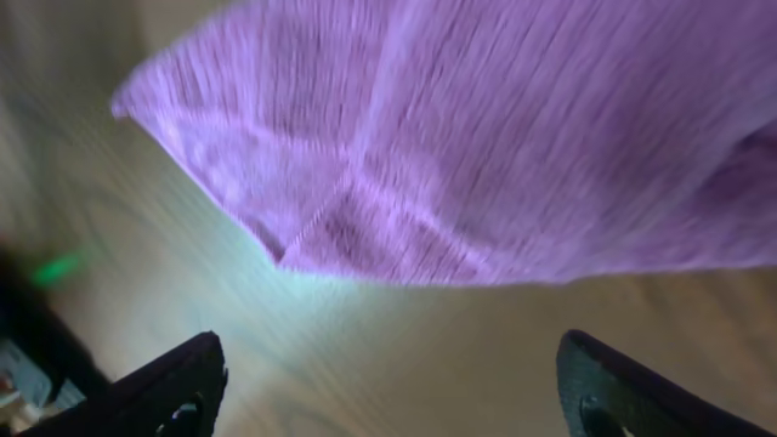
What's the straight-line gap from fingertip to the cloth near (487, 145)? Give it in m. 0.098
